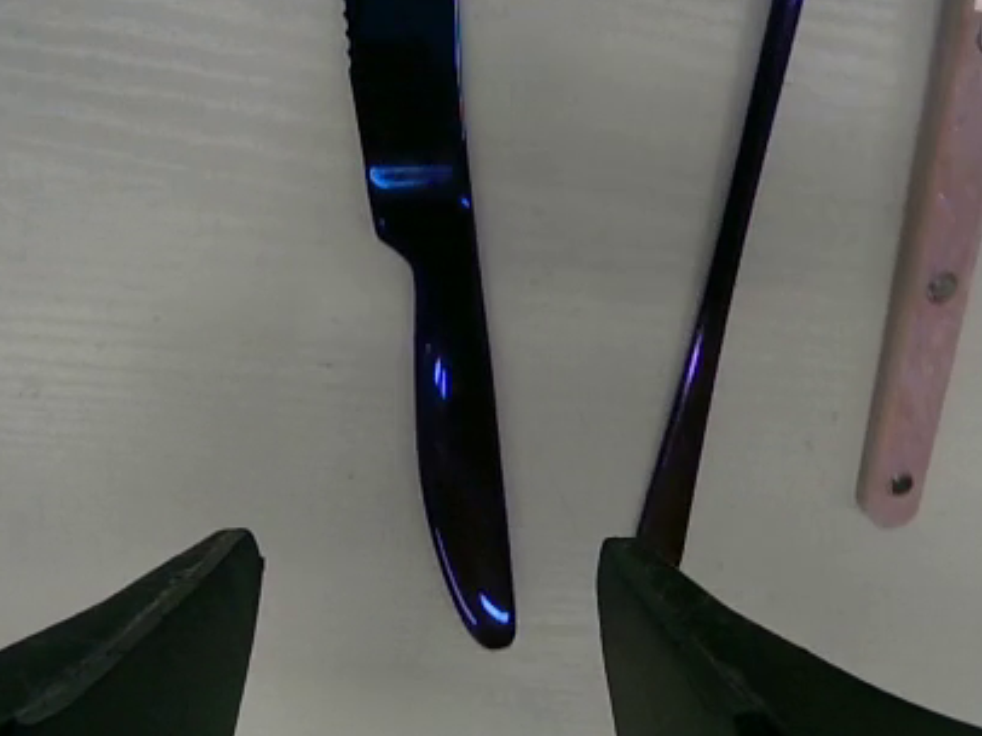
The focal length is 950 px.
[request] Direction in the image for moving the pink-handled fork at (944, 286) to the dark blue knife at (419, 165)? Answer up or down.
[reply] Up.
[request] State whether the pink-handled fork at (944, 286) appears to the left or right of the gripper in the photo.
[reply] Right.
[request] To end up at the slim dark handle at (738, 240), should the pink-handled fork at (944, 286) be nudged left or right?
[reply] Left.
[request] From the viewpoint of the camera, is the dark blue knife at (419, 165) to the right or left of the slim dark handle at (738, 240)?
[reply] Left.
